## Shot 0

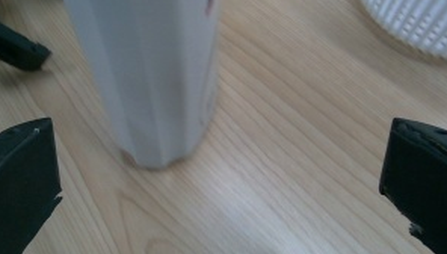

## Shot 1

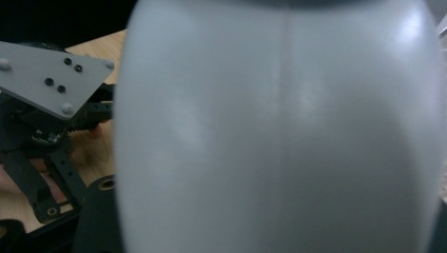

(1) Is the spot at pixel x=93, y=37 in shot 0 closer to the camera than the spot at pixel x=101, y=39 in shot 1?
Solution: Yes.
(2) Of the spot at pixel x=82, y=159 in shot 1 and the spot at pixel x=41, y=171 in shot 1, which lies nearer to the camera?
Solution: The spot at pixel x=41, y=171 in shot 1.
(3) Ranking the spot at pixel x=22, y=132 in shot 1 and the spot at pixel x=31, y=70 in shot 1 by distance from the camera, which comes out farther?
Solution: The spot at pixel x=22, y=132 in shot 1.
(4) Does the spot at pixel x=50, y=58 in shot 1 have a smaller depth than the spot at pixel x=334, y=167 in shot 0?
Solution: Yes.
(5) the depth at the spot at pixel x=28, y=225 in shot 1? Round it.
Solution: About 20 centimetres.
